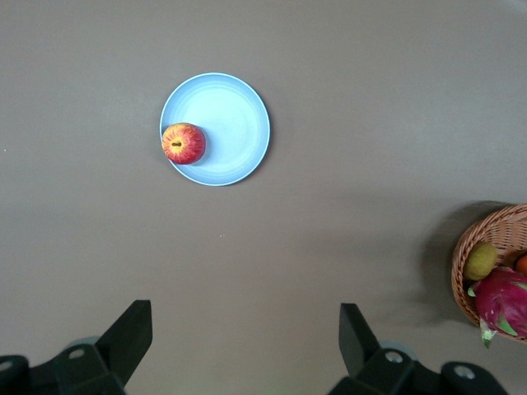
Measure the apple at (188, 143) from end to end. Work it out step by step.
Actual size ≈ 7.4 cm
Edges: (161, 143), (205, 143)
Apparent size = 205 − 161 = 44 px
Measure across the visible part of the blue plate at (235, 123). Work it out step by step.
Actual size ≈ 19.8 cm
Edges: (175, 89), (253, 168)
Apparent size = √((253 − 175)² + (168 − 89)²) = 111 px
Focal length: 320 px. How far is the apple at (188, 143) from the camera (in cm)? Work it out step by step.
Distance from the camera = focal length × actual size ÷ apparent size = 320 × 7.4 ÷ 44 = 53.8 cm
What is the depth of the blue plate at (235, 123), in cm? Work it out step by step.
Distance from the camera = focal length × actual size ÷ apparent size = 320 × 19.8 ÷ 111 = 57.1 cm
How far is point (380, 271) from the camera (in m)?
0.620
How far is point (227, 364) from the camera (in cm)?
66.7
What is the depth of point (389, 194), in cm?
59.6
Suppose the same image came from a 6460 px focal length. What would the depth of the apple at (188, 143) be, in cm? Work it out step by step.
Distance from the camera = focal length × actual size ÷ apparent size = 6460 × 7.4 ÷ 44 = 1086.5 cm
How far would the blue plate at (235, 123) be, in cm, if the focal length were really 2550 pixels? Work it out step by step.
Distance from the camera = focal length × actual size ÷ apparent size = 2550 × 19.8 ÷ 111 = 454.9 cm
